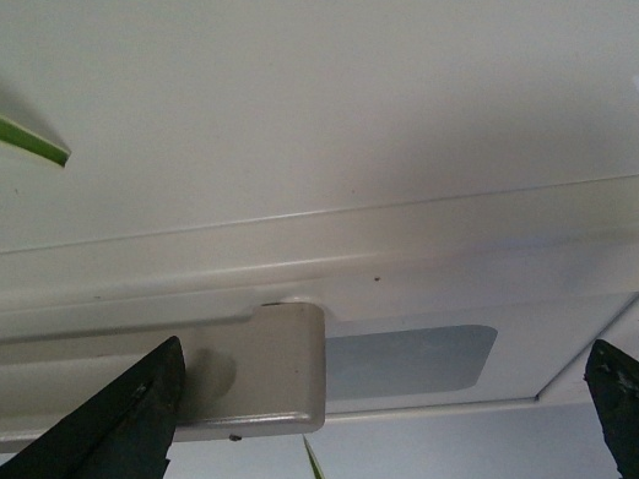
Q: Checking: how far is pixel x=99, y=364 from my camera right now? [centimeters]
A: Estimated at 11.1 centimeters.
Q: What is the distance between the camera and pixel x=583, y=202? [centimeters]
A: It's roughly 9.8 centimeters from the lens.
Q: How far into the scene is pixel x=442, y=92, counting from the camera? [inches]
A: The camera is 4.5 inches from pixel x=442, y=92.
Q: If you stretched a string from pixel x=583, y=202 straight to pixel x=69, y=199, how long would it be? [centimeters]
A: Estimated: 11.4 centimeters.
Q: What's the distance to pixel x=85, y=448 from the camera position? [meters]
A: About 0.070 meters.
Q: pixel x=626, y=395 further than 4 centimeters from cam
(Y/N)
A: Y
